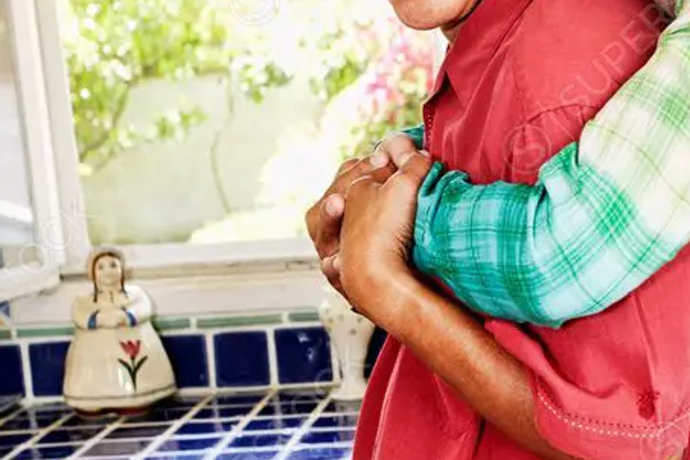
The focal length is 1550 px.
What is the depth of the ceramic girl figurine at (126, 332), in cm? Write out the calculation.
Edge pixels: (115, 248), (115, 411)
Real size: about 28.5 cm
Size in the image = 411 - 248 = 163 px
Depth = focal length * real size / size in the image = 1550 * 28.5 / 163 = 271.0 cm
